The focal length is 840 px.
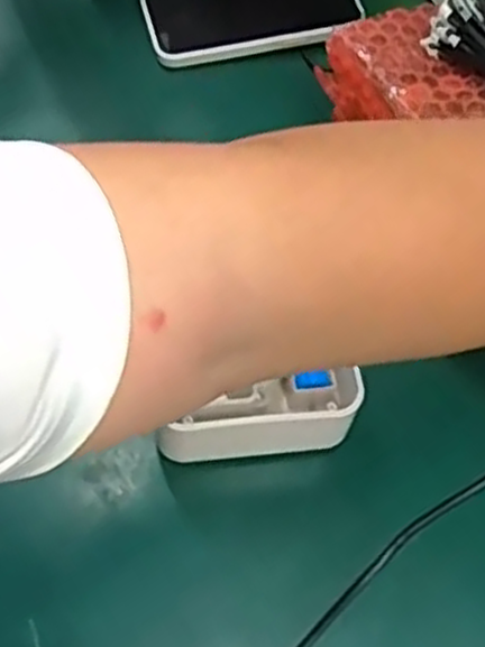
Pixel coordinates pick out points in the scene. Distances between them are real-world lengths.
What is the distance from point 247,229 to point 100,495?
8.84 inches

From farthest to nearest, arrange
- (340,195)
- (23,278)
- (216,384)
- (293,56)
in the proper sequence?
(293,56) → (216,384) → (340,195) → (23,278)

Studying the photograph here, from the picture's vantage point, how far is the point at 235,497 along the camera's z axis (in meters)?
0.44

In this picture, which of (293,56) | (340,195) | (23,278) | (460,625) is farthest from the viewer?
(293,56)

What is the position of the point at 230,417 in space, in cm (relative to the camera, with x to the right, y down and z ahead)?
(-0.5, 4.1, 38.5)

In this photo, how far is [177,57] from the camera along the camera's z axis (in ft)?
1.81

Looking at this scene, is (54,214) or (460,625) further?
(460,625)

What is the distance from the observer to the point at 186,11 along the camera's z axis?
1.994 feet

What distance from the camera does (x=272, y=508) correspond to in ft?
1.47

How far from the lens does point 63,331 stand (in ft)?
0.69

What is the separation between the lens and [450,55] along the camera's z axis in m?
0.43

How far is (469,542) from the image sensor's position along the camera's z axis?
15.94 inches

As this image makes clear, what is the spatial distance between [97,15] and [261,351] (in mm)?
424

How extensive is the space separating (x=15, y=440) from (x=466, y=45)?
322mm

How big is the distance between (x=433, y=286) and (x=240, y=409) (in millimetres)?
145

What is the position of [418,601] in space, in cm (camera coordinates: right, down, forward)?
(7.9, 12.3, 39.5)

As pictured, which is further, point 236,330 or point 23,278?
point 236,330

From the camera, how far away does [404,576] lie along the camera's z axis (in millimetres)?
398

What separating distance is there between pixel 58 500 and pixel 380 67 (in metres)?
0.28

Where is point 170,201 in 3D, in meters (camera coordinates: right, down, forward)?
(-0.020, -0.034, 0.229)

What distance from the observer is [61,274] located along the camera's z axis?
0.705ft

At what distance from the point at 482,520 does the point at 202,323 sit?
23.0 cm

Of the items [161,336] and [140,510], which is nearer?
[161,336]
